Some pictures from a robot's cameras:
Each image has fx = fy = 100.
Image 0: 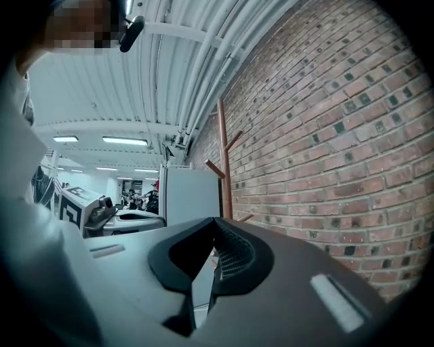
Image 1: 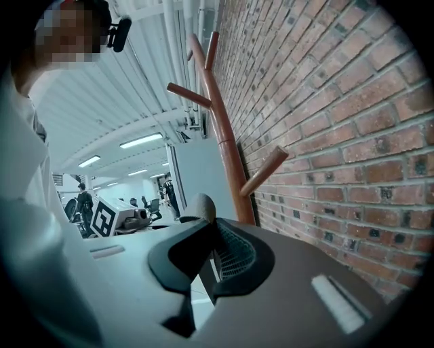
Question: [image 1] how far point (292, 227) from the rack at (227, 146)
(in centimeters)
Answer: 57.7 cm

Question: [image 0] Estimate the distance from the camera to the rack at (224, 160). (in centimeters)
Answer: 37.0 cm

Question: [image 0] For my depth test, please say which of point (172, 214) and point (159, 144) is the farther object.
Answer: point (159, 144)

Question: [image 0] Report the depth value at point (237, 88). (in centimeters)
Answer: 85.1 cm

